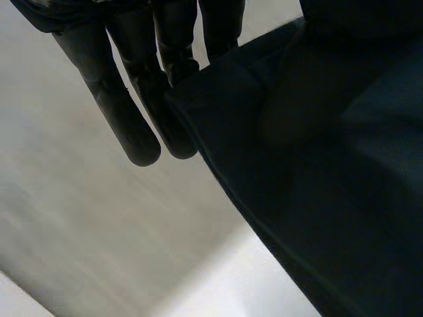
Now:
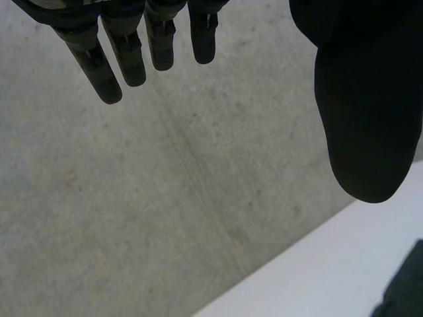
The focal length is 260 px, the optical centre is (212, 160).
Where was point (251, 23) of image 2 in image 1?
out of view
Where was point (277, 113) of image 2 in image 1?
out of view
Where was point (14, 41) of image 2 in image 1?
out of view
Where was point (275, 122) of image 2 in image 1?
out of view
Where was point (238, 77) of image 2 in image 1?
out of view
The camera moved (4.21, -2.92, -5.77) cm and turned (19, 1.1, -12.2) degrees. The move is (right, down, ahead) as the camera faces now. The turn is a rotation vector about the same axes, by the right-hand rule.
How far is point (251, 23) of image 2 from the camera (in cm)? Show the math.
In image 1: out of view, so can't triangulate
Estimated depth ≈ 77.7 cm
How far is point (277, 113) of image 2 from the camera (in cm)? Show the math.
In image 1: out of view, so can't triangulate
Estimated depth ≈ 74.6 cm
